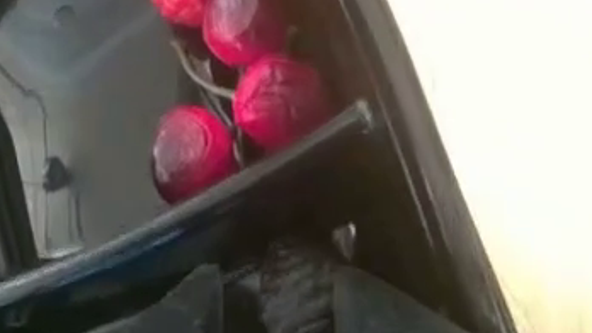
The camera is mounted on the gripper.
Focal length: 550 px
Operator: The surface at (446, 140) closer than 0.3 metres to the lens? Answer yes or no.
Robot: Yes
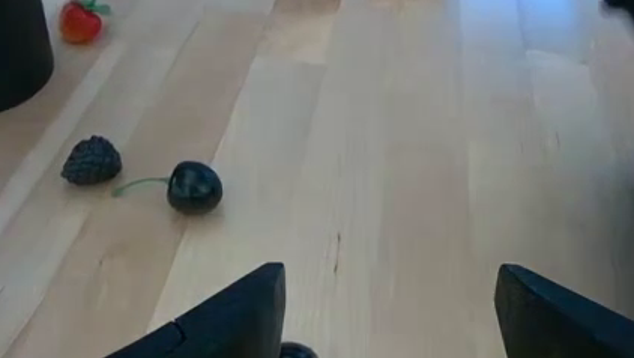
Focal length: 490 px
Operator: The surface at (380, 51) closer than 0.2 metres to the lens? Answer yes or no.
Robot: No
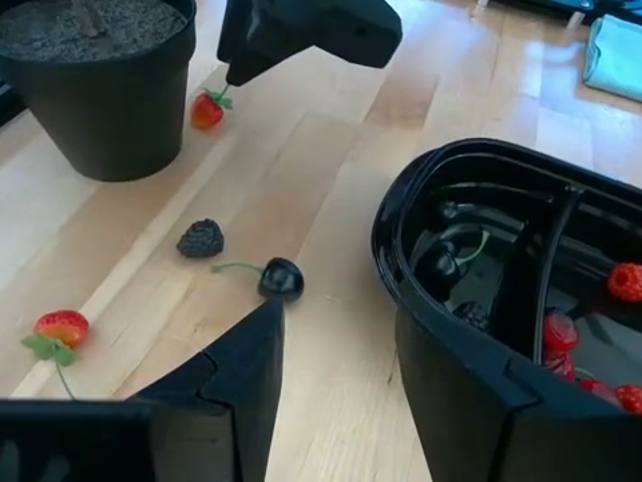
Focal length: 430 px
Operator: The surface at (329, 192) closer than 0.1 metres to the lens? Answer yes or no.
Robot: No
